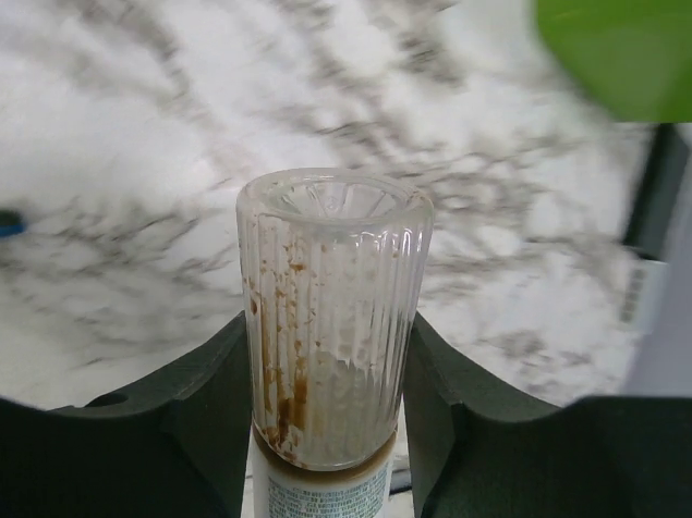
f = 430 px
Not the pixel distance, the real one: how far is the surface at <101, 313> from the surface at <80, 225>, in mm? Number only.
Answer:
43
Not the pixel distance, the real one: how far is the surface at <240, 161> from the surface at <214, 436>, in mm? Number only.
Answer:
168
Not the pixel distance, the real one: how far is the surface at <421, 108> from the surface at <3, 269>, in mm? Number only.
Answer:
251
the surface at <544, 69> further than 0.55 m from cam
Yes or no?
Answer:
no
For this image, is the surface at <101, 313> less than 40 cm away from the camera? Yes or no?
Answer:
yes
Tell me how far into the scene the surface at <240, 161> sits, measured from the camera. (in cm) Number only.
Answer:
22.7
